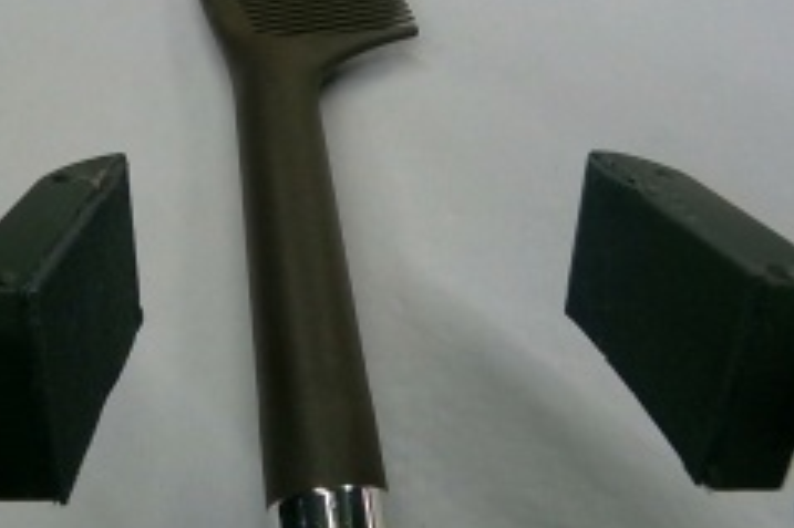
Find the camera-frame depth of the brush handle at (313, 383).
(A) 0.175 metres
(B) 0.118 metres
B
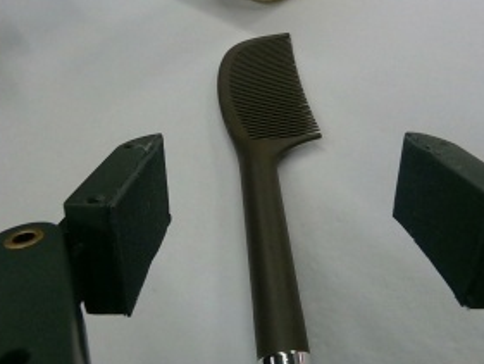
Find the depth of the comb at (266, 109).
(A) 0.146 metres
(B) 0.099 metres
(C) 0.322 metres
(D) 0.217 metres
D
